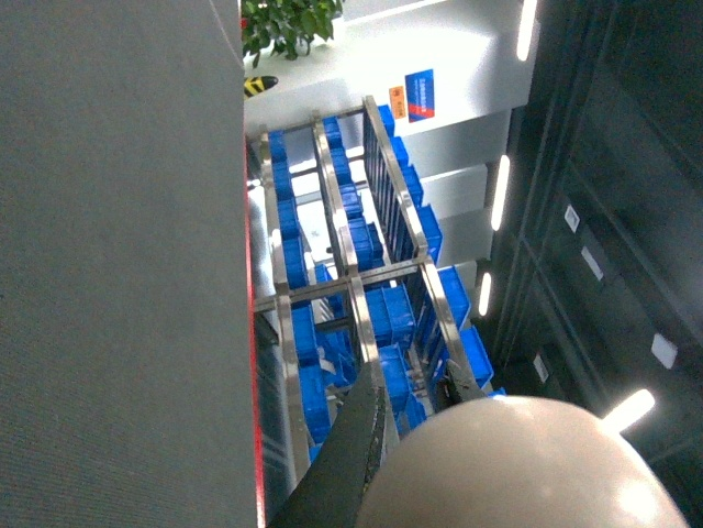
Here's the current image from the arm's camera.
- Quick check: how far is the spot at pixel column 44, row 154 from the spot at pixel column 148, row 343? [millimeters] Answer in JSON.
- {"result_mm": 179}
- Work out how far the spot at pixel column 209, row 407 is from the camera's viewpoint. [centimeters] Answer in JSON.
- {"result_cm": 50.2}
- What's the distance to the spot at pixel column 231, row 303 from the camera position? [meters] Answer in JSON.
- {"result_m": 0.675}
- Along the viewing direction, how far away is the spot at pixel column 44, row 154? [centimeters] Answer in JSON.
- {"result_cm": 33.2}
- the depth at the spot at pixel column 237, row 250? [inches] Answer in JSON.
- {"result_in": 30.5}
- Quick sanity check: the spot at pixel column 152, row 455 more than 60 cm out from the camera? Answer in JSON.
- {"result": false}
